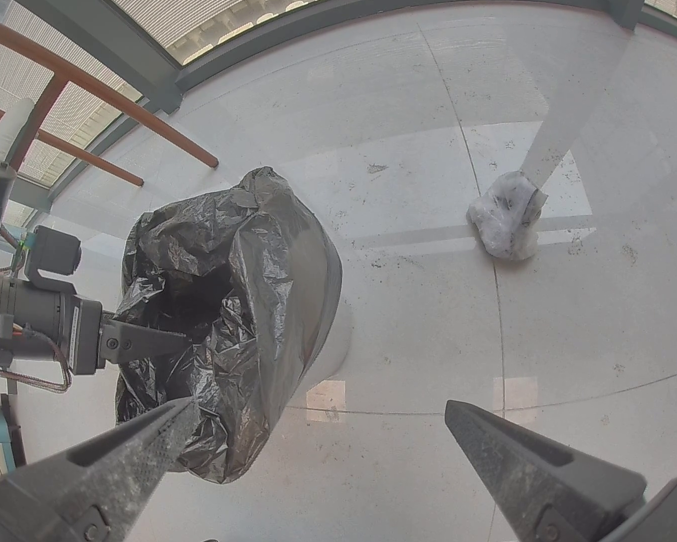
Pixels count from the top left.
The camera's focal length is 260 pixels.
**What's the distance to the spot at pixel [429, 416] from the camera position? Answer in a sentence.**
Measured from the camera, the spot at pixel [429, 416] is 0.321 meters away.

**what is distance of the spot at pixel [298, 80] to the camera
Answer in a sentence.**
The camera is separated from the spot at pixel [298, 80] by 0.524 meters.

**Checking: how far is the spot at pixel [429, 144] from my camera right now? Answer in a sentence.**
The estimated depth of the spot at pixel [429, 144] from the camera is 0.400 meters.

